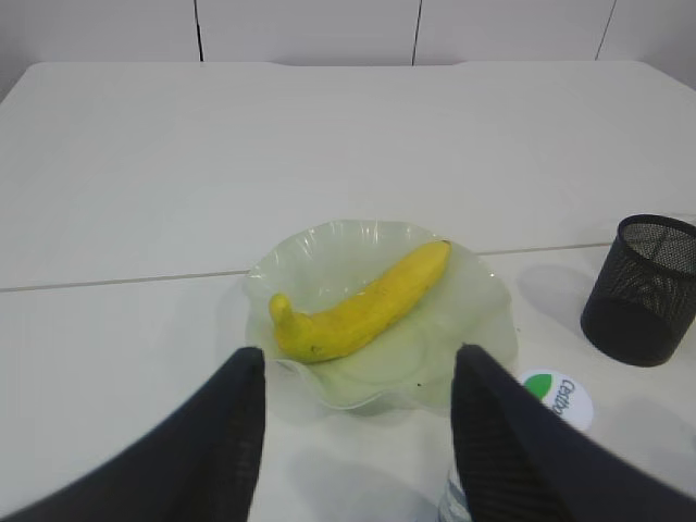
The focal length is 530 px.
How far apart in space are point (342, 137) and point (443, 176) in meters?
0.17

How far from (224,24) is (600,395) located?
83.8 centimetres

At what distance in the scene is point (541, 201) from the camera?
67.2 centimetres

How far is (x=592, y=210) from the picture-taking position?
0.66 m

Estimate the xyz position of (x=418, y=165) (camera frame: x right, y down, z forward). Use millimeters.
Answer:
(94, -105, 728)

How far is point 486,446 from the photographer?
3.74 inches

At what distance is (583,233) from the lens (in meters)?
0.62

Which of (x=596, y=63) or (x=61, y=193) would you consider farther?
(x=596, y=63)

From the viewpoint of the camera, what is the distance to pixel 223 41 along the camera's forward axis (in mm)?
969

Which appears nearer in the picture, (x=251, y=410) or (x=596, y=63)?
(x=251, y=410)

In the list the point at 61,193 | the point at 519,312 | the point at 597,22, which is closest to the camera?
the point at 519,312

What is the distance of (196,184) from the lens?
2.146 ft

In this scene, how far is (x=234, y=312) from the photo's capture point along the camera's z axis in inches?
19.09

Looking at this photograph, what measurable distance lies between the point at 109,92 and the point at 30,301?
1.573ft

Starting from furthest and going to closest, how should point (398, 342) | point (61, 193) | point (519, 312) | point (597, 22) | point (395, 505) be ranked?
point (597, 22) > point (61, 193) > point (519, 312) > point (398, 342) > point (395, 505)

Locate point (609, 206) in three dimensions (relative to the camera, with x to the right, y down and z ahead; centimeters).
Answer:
(32.5, -4.6, 67.2)

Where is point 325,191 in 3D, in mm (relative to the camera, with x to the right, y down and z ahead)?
(-29, -63, 659)

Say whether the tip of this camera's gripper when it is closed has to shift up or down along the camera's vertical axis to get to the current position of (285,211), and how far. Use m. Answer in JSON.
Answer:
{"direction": "up", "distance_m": 0.072}

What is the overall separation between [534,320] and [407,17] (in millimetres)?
705

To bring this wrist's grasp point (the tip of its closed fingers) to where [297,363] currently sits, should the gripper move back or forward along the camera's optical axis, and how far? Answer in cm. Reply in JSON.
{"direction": "forward", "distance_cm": 26.3}

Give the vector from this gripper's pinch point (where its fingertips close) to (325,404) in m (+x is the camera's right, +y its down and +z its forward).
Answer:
(-0.019, 0.074, 0.246)

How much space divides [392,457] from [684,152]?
0.70m

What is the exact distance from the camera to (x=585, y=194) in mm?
693

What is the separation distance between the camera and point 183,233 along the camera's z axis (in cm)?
57.6

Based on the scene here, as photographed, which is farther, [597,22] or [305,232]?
[597,22]

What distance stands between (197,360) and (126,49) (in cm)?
72.0

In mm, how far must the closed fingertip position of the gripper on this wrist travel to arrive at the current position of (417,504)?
275
